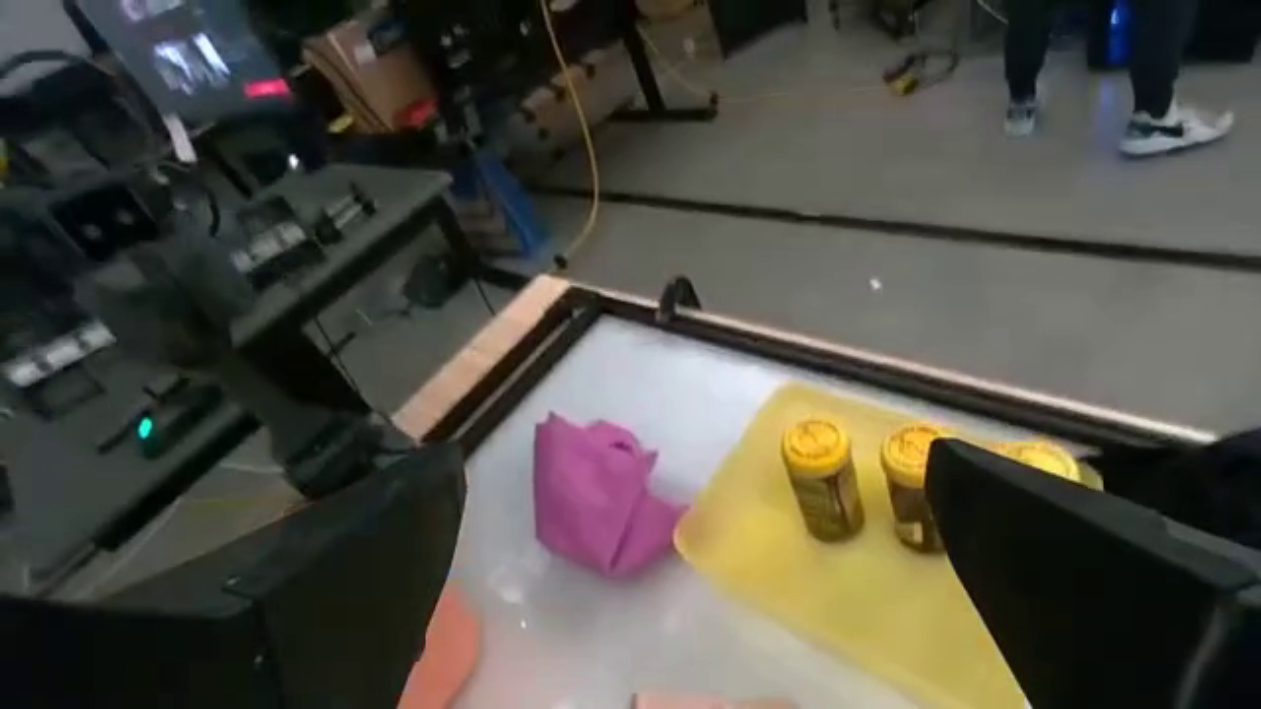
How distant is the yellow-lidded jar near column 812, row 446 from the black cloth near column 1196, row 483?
roughly 245 millimetres
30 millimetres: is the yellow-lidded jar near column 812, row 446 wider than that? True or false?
true
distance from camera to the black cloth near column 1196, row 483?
roughly 414 millimetres
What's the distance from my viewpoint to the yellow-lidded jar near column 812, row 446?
roughly 468 millimetres
